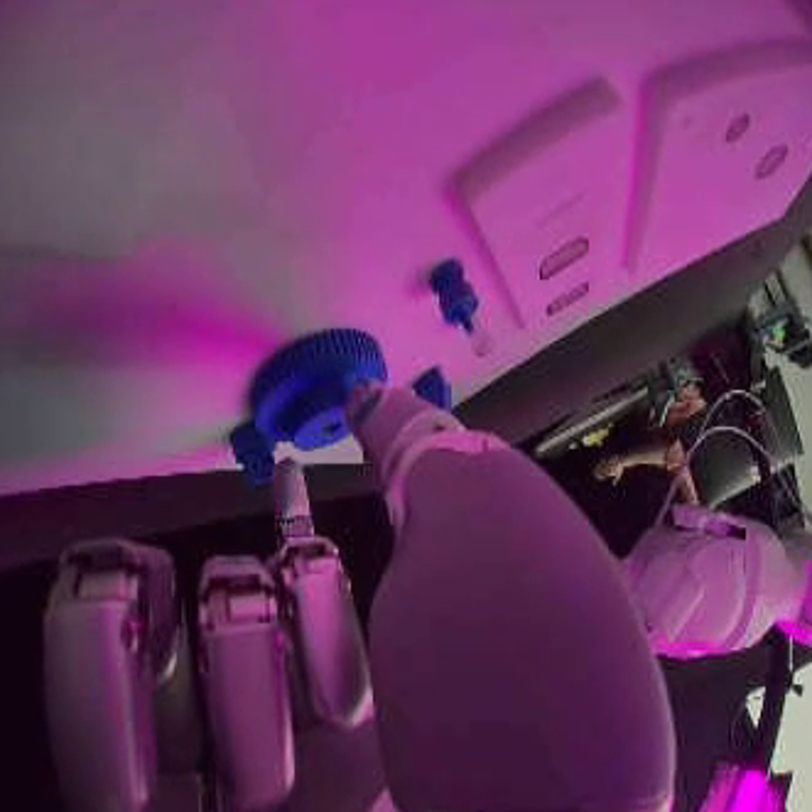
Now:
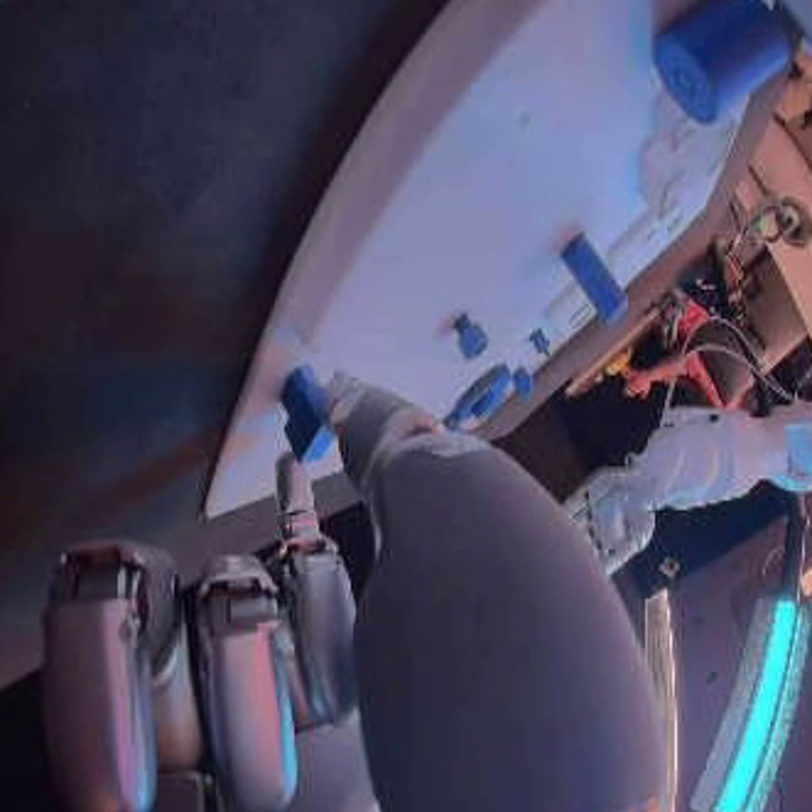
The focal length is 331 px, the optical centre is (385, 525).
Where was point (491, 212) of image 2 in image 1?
out of view
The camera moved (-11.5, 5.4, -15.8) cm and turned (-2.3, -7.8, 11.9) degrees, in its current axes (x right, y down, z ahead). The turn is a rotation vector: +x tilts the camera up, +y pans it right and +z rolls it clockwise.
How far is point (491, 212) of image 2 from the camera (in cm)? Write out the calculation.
In image 1: out of view, so can't triangulate
Depth by eye ≈ 8.6 cm
